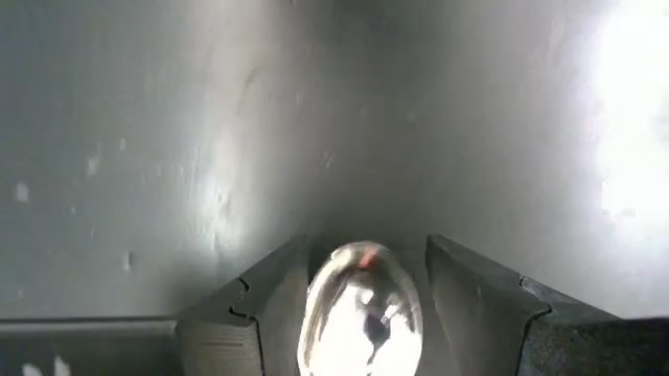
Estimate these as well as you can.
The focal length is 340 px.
Operator: What is the depth value of the spot at (187,120)?
Robot: 124 millimetres
Operator: What's the camera's distance to the spot at (383,73)?
Robot: 135 millimetres
Operator: is the camera less than 210 millimetres away from the spot at (650,257)
Robot: Yep
Operator: The spot at (446,307) vs the spot at (545,156), which is nearer the lens?
Robot: The spot at (446,307)
Operator: i need the depth for the spot at (48,61)
Robot: 121 millimetres
Operator: Taking 100 millimetres as the threshold, is the spot at (172,67) beyond it from the camera?
Robot: Yep
Operator: Work out how far the spot at (383,73) is from the spot at (48,61).
Robot: 124 millimetres
Operator: Tell me how far it is between the spot at (172,67) and the spot at (187,120).
Robot: 22 millimetres
